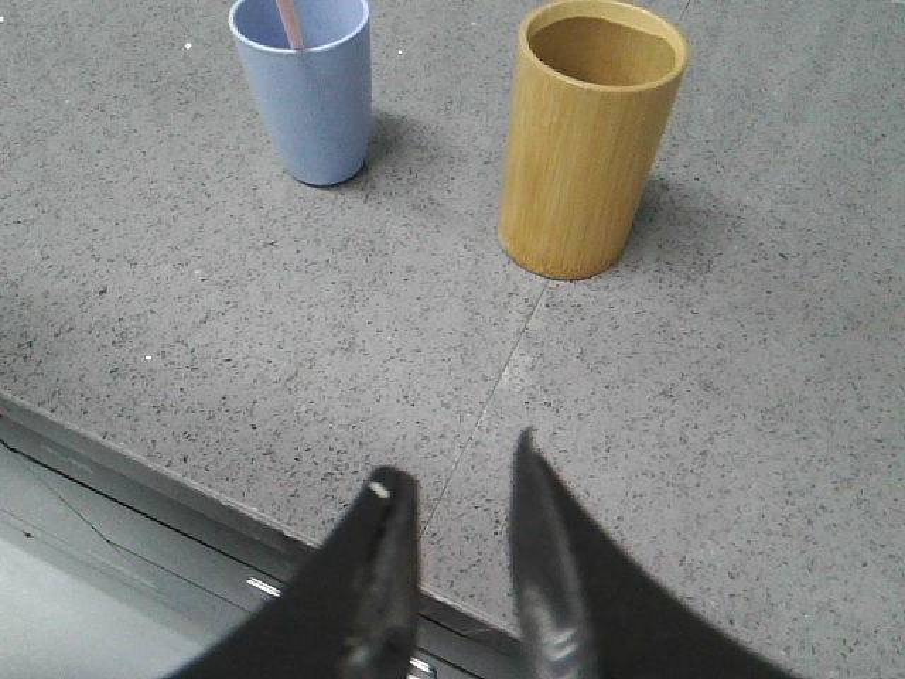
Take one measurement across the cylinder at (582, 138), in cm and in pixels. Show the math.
Real span ~ 7.5 cm
Edges: (509, 131), (657, 147)
Span in the image = sqrt((657 - 509)**2 + (147 - 131)**2) = 149 px
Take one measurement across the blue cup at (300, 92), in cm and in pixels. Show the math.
Real span ~ 6.8 cm
Edges: (252, 92), (369, 92)
Span in the image = 369 - 252 = 117 px
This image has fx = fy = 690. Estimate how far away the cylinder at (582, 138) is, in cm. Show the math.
Distance = focal length * real span / span in the image = 690 * 7.5 / 149 = 34.7 cm
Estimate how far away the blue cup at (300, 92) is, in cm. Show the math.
Distance = focal length * real span / span in the image = 690 * 6.8 / 117 = 40.1 cm
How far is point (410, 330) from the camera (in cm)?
39.3
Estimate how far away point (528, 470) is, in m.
0.11
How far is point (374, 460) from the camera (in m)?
0.34
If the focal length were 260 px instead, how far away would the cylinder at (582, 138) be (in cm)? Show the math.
Distance = focal length * real span / span in the image = 260 * 7.5 / 149 = 13.1 cm
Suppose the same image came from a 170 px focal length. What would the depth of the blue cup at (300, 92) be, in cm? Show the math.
Distance = focal length * real span / span in the image = 170 * 6.8 / 117 = 9.9 cm
